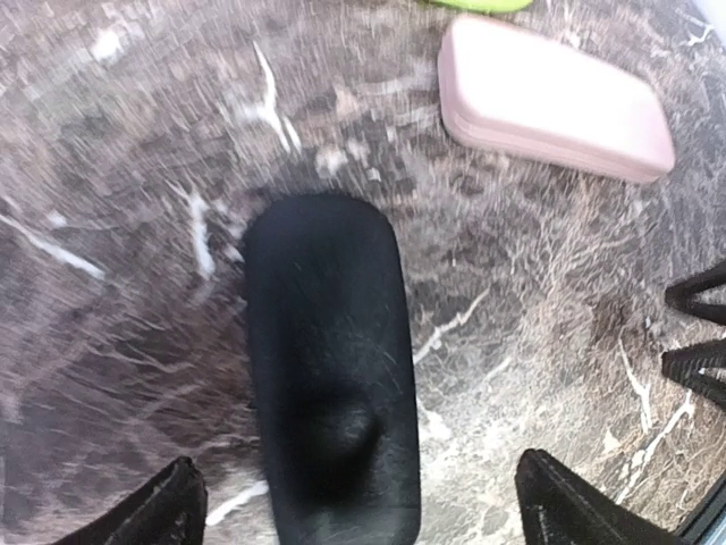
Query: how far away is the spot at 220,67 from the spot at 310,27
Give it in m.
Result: ~0.057 metres
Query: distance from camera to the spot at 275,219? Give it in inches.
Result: ~5.7 inches
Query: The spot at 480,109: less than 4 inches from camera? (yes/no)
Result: no
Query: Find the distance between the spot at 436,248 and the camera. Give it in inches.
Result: ~7.2 inches
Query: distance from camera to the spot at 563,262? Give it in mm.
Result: ~193 millimetres
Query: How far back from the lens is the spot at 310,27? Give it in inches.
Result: ~7.6 inches
